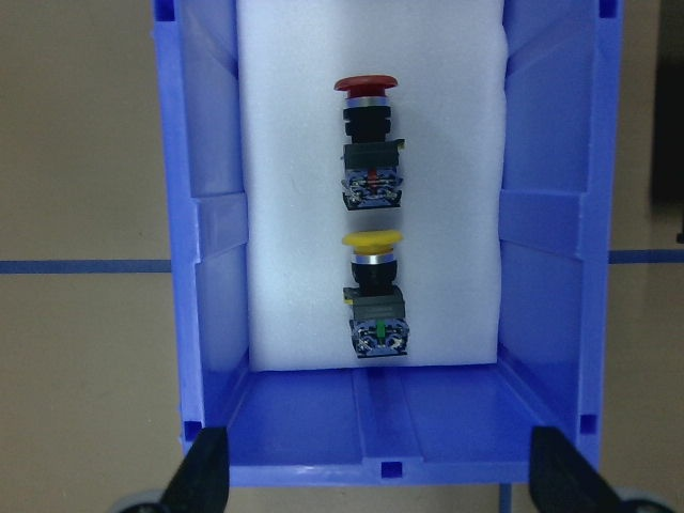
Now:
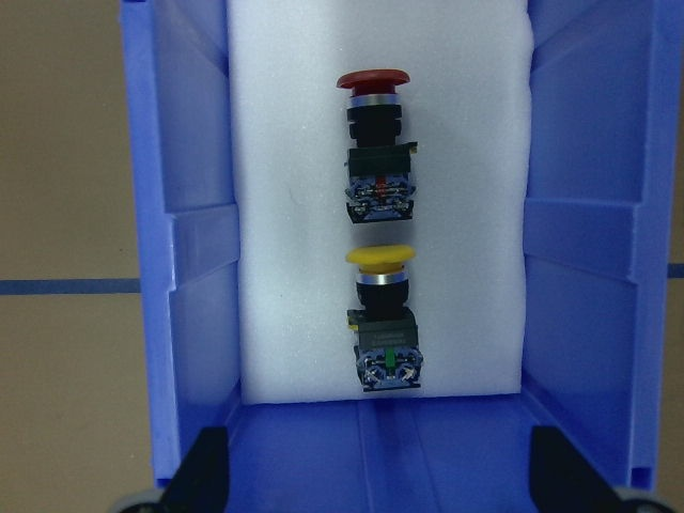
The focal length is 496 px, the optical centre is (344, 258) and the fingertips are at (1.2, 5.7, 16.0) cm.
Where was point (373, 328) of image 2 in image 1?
[365, 302]
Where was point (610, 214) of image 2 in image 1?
[565, 202]
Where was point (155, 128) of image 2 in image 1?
[183, 127]
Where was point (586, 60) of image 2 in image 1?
[549, 70]
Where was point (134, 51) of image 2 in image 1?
[165, 62]
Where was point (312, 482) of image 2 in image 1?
[313, 435]
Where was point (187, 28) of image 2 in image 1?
[206, 39]
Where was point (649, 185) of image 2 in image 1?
[592, 177]
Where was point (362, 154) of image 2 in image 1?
[356, 149]
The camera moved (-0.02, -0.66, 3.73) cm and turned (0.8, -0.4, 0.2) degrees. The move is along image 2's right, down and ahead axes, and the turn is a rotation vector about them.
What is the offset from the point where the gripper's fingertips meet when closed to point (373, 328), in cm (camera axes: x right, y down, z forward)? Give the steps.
Same point in image 1: (365, 302)
Lens distortion: small
Without the rotation = (365, 302) rotated by (-0.8, 0.4, -0.2) degrees = (369, 309)
Disparity in y = 309 - 328 = -19 px
Pixels from centre = 309 - 258 = 51 px
Depth = (focal length × move down - pixels from centre × move ahead) / disparity = (496 × (-0.66) - 51 × 3.73) / (-19) = (-327.36 - 190.23) / (-19) = -517.59 / (-19) = 27.2 cm
Right of the camera = (x - centre x) × depth / focal length = (373 - 344) × 27.2 / 496 = 1.6 cm
Down from the camera = (y - centre y) × depth / focal length = (328 - 258) × 27.2 / 496 = 3.8 cm
From the fingertips = (right, down, depth) - fingertips = (1.6, 3.8, 27.2) - (1.2, 5.7, 16.0) = (0.4, -1.9, 11.2) cm
Would closing now pinch that exact spot? no
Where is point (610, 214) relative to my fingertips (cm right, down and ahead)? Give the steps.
Same point in image 1: (565, 202)
Lens distortion: small
Without the rotation = (565, 202) rotated by (-0.8, 0.4, -0.2) degrees = (569, 208)
Disparity in x = 569 - 610 = -41 px
Pixels from centre = 569 - 344 = 225 px
Depth = (focal length × move right - pixels from centre × move ahead) / disparity = (496 × (-0.02) - 225 × 3.73) / (-41) = (-9.92 - 839.25) / (-41) = -849.17 / (-41) = 20.7 cm
Right of the camera = (x - centre x) × depth / focal length = (610 - 344) × 20.7 / 496 = 11.1 cm
Down from the camera = (y - centre y) × depth / focal length = (214 - 258) × 20.7 / 496 = -1.8 cm
From the fingertips = (right, down, depth) - fingertips = (11.1, -1.8, 20.7) - (1.2, 5.7, 16.0) = (9.9, -7.5, 4.7) cm
Would closing now pinch that exact spot? no
